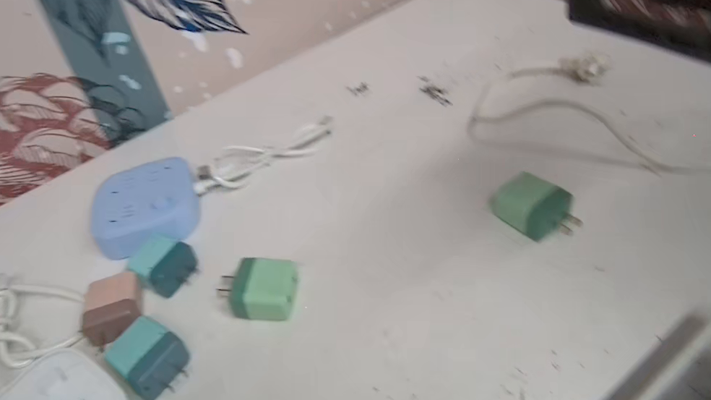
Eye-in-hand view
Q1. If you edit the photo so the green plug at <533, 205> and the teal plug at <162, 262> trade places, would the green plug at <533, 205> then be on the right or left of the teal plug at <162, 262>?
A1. left

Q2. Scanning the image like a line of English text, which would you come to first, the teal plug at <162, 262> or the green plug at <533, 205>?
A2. the teal plug

